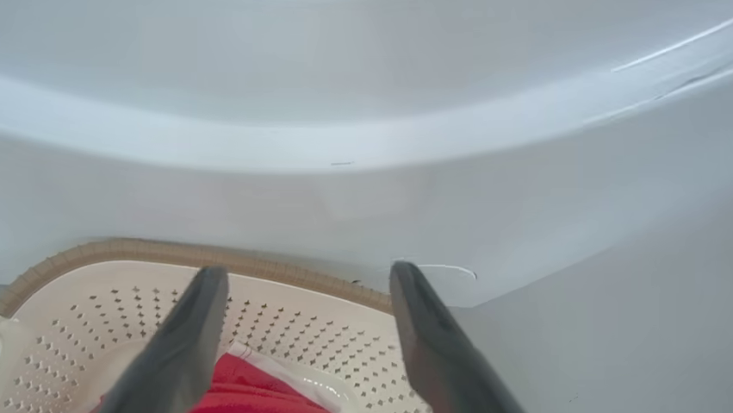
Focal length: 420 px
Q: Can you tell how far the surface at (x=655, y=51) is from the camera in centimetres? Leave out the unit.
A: 16.8
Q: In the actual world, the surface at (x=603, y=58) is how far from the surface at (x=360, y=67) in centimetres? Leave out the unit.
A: 9.2
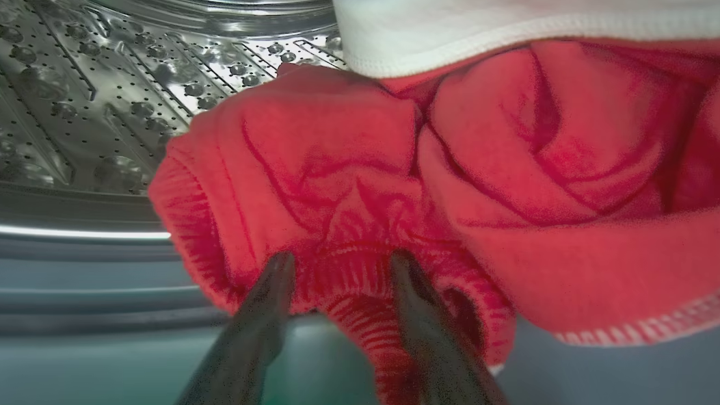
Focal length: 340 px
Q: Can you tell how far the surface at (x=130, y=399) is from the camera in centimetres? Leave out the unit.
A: 9.6
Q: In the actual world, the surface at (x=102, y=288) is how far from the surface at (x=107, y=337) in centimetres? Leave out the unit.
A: 1.7
